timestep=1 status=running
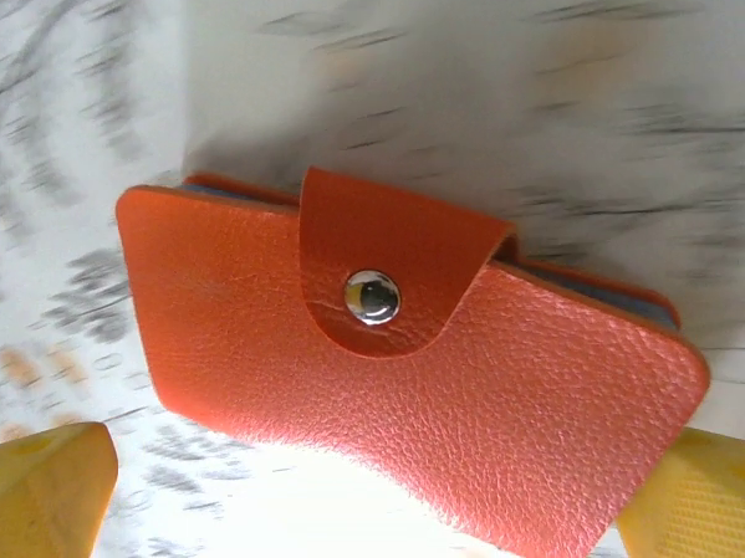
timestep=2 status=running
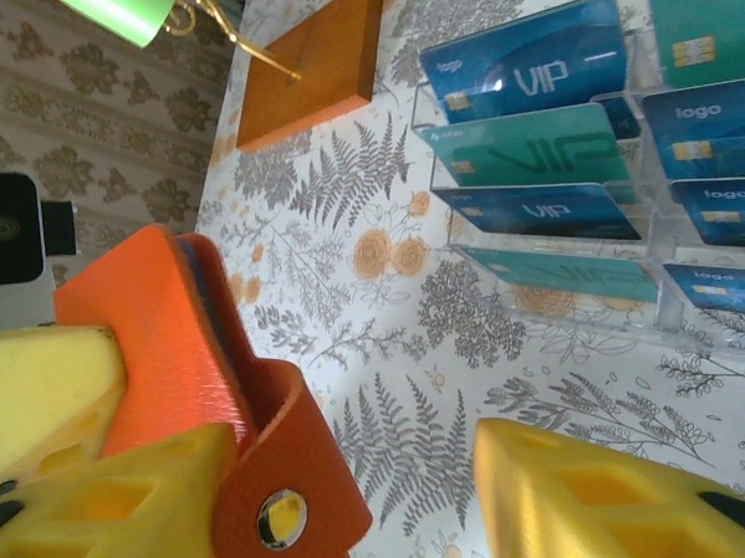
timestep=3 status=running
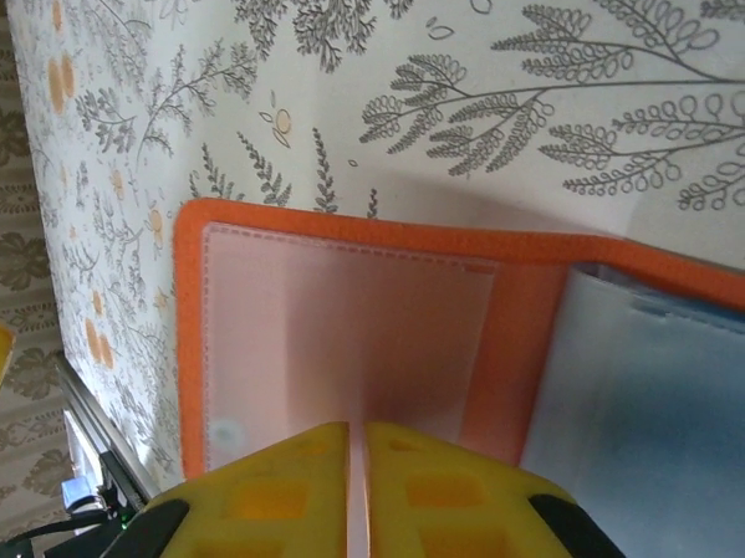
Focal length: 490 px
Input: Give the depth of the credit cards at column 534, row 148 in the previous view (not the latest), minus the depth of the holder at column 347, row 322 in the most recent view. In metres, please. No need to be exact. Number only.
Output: 0.11
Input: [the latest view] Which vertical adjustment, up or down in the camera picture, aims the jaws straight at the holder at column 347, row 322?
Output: up
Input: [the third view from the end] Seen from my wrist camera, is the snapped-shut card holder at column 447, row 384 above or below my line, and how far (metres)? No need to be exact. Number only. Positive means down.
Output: -0.02
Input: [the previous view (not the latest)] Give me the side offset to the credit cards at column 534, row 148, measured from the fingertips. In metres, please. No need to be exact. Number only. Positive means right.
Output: +0.08
